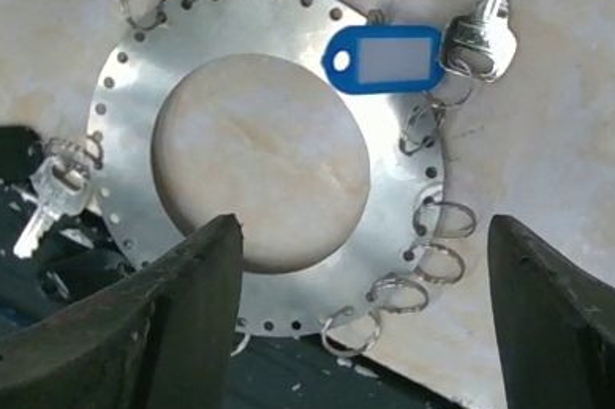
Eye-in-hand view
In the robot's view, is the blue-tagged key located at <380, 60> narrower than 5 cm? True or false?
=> true
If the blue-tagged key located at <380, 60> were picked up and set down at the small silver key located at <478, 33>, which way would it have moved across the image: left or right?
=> right
